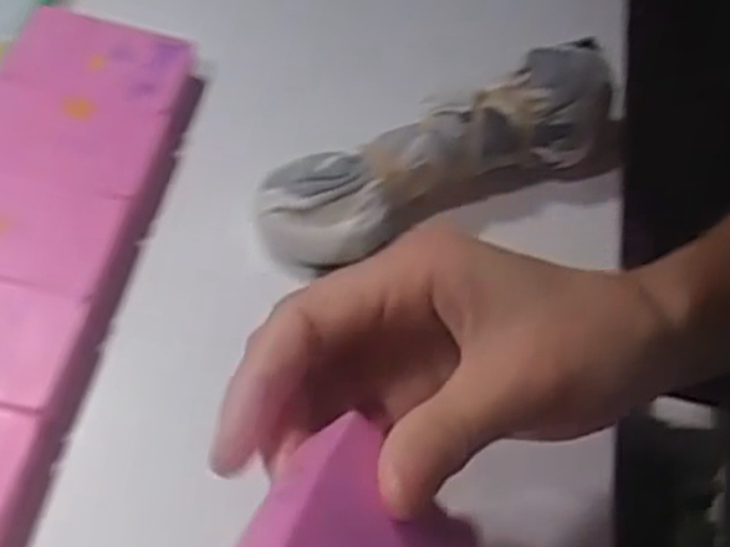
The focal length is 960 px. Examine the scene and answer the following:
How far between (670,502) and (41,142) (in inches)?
11.79

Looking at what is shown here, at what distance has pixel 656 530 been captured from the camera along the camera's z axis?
16.11 inches

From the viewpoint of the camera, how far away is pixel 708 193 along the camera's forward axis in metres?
1.088

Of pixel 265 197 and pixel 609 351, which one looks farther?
pixel 265 197

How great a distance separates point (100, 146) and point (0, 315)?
0.080 meters

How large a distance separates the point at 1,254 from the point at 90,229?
3.1 centimetres

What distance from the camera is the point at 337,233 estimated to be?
357mm

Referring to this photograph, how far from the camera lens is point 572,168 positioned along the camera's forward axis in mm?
399

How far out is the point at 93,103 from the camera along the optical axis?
376 mm

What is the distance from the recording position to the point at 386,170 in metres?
0.362

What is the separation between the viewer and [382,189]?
1.186 feet

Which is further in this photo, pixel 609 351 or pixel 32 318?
pixel 32 318

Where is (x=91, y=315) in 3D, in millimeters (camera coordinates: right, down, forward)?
(-94, 14, 328)

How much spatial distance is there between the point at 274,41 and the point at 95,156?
375 mm

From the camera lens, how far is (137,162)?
363 millimetres

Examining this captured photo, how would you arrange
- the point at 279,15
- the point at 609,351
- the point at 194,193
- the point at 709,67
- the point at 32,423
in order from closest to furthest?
the point at 609,351
the point at 32,423
the point at 279,15
the point at 194,193
the point at 709,67

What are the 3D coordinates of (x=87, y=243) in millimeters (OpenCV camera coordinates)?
(-99, -11, 341)

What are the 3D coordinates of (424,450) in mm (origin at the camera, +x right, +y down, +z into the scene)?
(14, 41, 221)

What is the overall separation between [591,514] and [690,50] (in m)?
0.760

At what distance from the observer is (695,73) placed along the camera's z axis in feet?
3.238

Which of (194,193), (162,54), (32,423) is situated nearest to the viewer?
(32,423)

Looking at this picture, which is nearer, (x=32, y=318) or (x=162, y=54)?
(x=32, y=318)

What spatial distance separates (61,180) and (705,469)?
0.293 m
